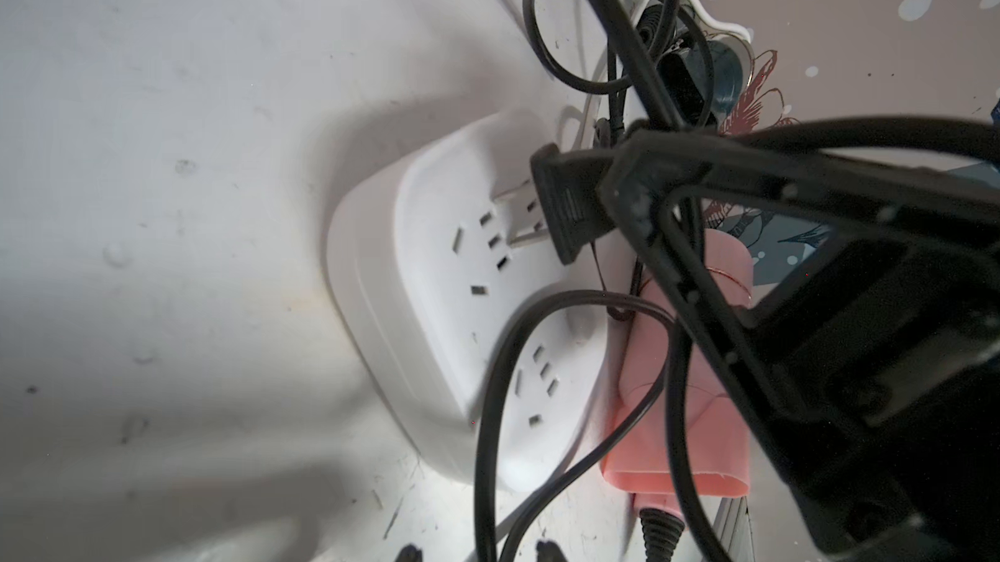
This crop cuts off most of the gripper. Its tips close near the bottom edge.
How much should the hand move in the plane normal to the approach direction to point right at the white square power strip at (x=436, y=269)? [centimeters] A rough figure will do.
1 cm to the left and 6 cm up.
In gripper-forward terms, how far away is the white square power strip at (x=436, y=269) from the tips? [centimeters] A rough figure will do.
3 cm.
